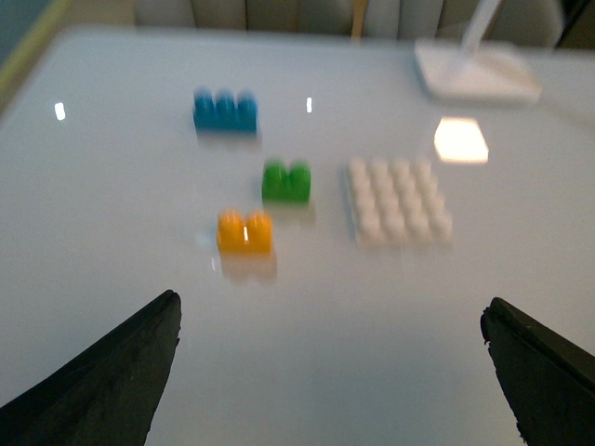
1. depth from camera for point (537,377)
Approximately 8.0 centimeters.
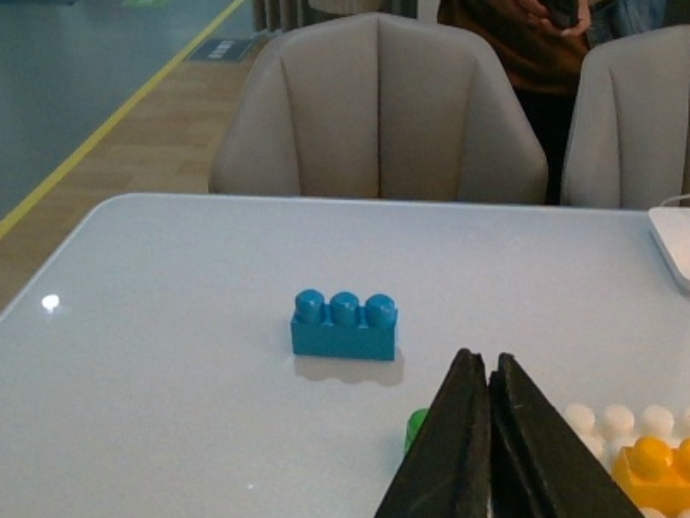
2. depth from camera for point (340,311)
Approximately 61.5 centimeters.
